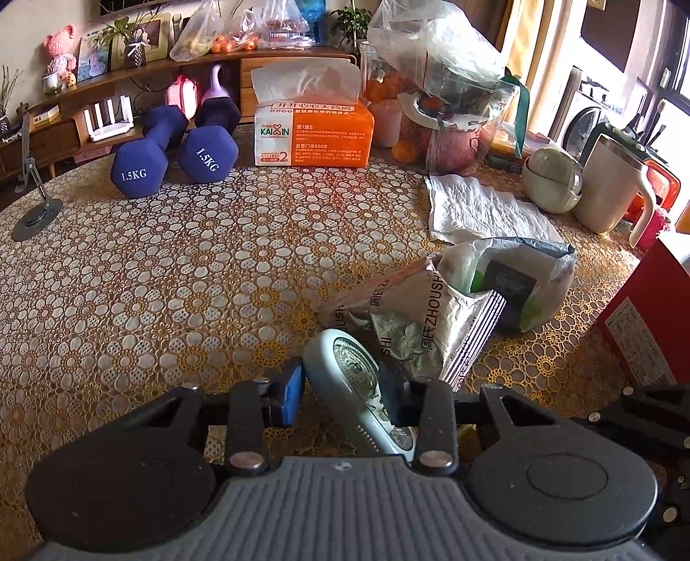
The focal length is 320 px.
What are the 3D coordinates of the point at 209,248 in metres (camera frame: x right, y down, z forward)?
(-0.108, -0.032, 0.248)

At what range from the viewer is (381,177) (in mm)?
355

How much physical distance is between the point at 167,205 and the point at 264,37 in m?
1.35

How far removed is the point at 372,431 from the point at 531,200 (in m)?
0.39

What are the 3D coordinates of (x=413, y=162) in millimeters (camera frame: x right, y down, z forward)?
(91, -158, 382)

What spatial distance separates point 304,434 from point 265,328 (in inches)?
2.92

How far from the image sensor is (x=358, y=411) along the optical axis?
0.12 metres

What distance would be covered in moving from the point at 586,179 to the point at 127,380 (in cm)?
55.2

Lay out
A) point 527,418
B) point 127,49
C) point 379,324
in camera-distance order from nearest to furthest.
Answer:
1. point 527,418
2. point 379,324
3. point 127,49

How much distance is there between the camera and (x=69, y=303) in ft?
0.62

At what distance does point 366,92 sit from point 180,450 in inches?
15.98

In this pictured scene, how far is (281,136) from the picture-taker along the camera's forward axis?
0.31 meters

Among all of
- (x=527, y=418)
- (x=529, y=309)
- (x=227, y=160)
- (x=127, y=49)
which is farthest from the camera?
(x=127, y=49)

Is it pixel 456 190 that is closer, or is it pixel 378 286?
pixel 378 286

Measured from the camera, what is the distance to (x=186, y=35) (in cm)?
91.7

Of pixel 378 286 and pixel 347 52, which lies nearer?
pixel 378 286

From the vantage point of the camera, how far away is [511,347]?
21.2cm

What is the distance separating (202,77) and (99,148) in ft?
2.01

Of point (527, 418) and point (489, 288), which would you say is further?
point (489, 288)

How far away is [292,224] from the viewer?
0.28 metres

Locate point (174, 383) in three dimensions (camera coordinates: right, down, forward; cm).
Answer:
(-10.0, 5.7, 16.8)

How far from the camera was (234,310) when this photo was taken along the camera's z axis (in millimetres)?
210

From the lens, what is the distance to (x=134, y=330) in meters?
0.19
